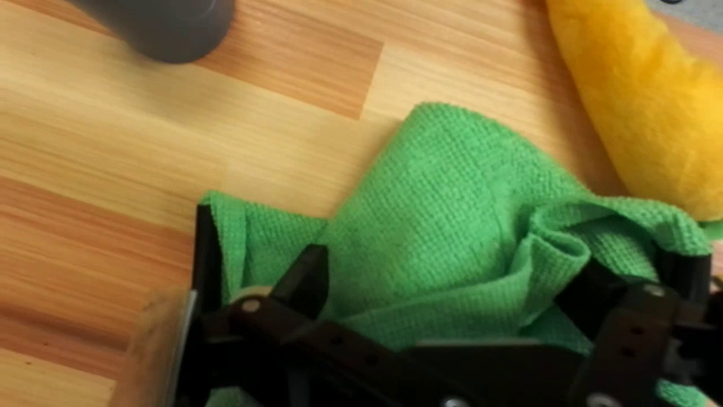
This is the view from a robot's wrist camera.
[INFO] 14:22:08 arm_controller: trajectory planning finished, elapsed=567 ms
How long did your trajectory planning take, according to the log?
Trajectory planning took 567 ms.
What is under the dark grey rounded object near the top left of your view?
A wooden surface is under the dark grey object.
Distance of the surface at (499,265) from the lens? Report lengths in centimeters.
14 centimeters
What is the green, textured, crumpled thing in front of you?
It is a cloth, like a towel.
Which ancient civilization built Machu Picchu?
The Inca
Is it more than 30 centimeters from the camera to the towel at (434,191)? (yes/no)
no
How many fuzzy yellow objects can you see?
I can see one fuzzy yellow object.
